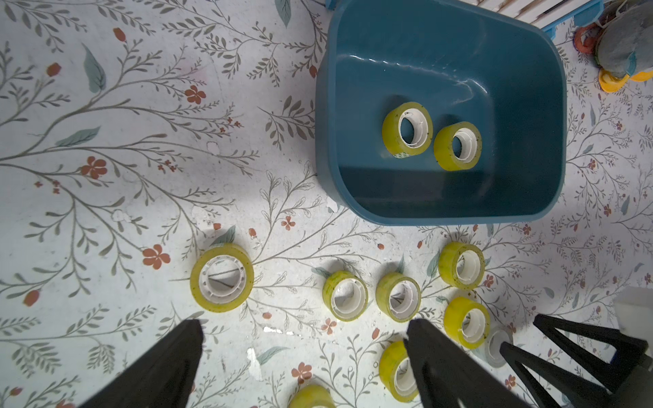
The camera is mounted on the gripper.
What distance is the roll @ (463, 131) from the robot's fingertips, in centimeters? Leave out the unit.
26.0
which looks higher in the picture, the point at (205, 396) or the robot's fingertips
the robot's fingertips
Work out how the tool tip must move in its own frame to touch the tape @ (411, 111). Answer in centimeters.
right by 10.1, up by 6.1, forward by 17.9
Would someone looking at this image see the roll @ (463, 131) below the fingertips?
no
